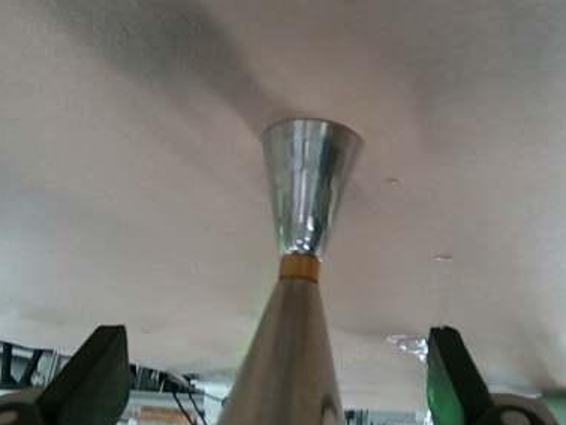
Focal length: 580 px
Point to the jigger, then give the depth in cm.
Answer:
(x=298, y=291), 19 centimeters
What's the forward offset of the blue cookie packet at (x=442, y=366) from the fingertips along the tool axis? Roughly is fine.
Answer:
Blue cookie packet not visible.
